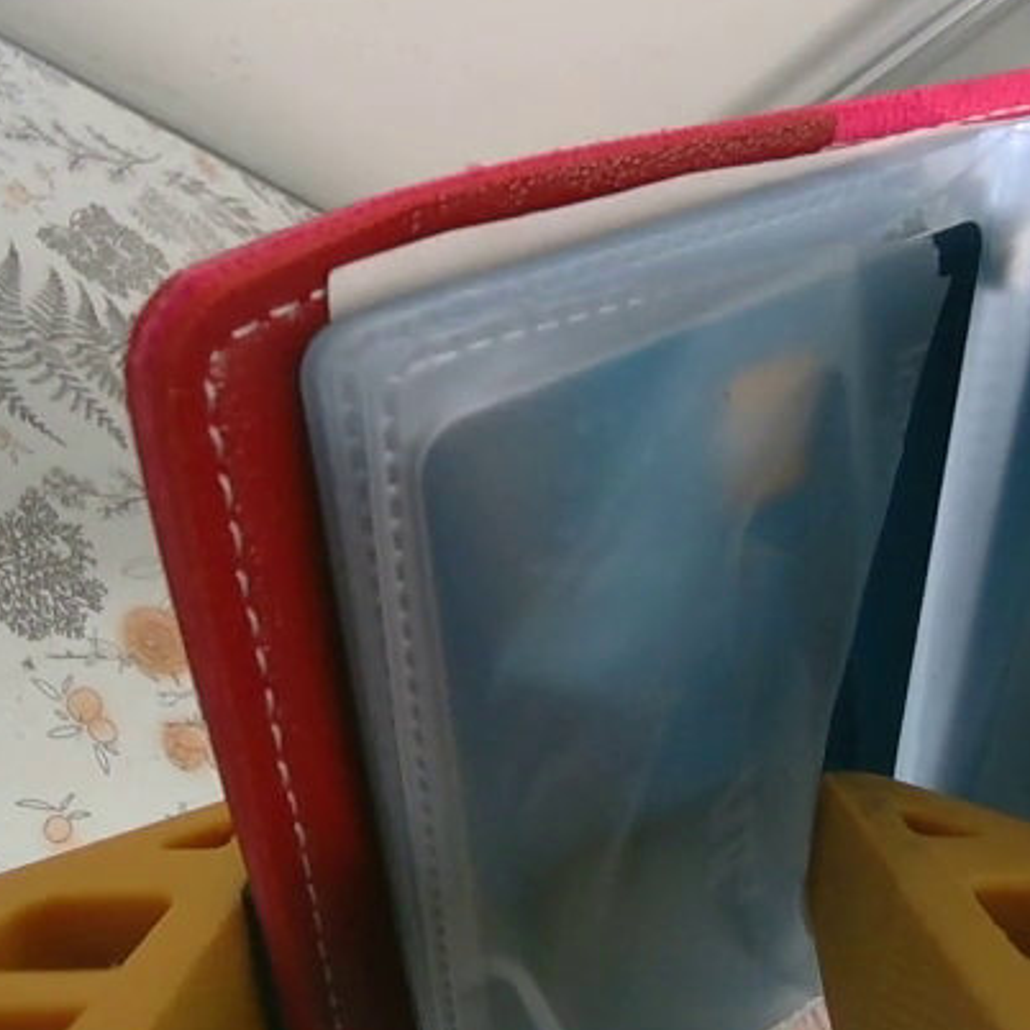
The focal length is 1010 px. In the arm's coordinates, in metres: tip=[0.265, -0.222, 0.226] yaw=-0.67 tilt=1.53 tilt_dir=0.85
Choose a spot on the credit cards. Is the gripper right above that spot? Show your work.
Credit cards: pixel (608, 657)
Spot straight below the gripper: (568, 829)
Gap right in the image ≈ -0.019 m (measured in the arm's xy plane; from this camera angle, the point appears right of the landing spot)
Gap up in the image ≈ -0.007 m (measured in the arm's xy plane; from this camera angle, the point appears above the landing spot)
Image right, in the arm's axes = (cos(yaw), sin(yaw)) = (cos(-0.67), sin(-0.67)) = (0.784, -0.621)
Image up, in the arm's axes = (-sin(yaw), cos(yaw)) = (0.621, 0.784)
Move = gap right × image right + gap up × image up = -0.019 × (0.784, -0.621) + (-0.007) × (0.621, 0.784) = (-0.019, 0.006) m
Target = tip + move = (0.265, -0.222) + (-0.019, 0.006) = (0.246, -0.216) m
Distance to move = √((-0.019)² + 0.006²) = 0.01992 m
Lined up (within 0.02 m)? 0.01992 < 0.02, so yes
